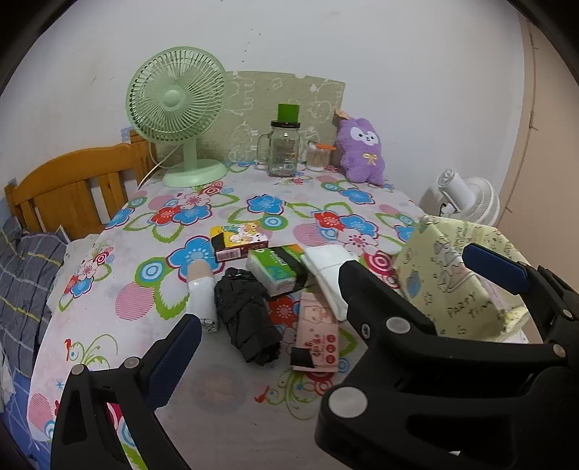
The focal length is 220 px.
- How far away from the viewer does the spot at pixel (192, 374) sit? No need to be exact.
- 16 cm
- Let me know the depth of the spot at pixel (233, 362). No need to be exact.
- 18 cm
- How much more remote from the camera is the spot at pixel (379, 140) than the spot at pixel (283, 146)? No need to be exact.
- 9 cm
- what depth is the spot at pixel (366, 398) at
No need to be exact.
- 4 cm
- Tell me the distance from the viewpoint to the spot at pixel (274, 176). No need to be exact.
- 54 cm
- Estimate the real-world distance between the spot at pixel (192, 374) and the spot at pixel (366, 398). No need to be exact.
- 18 cm
- Depth reading at the spot at pixel (135, 153)? No need to be exact.
- 49 cm
